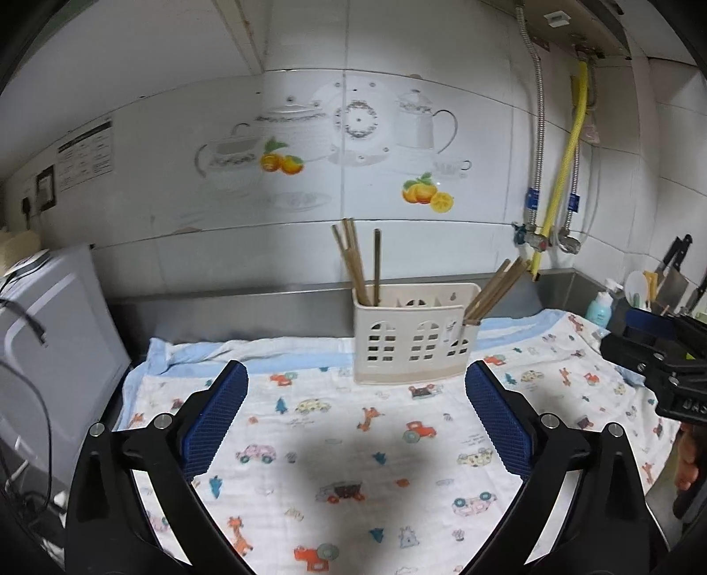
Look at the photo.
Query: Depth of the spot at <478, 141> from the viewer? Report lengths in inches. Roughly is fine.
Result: 16 inches
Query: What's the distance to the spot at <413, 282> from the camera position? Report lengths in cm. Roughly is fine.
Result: 49 centimetres
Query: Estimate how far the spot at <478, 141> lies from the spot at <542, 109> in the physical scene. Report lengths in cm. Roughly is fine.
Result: 16 centimetres
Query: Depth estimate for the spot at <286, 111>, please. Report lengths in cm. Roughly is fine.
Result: 34 centimetres
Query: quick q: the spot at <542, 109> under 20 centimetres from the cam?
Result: no
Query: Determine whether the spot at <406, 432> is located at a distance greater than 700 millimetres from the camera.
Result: no
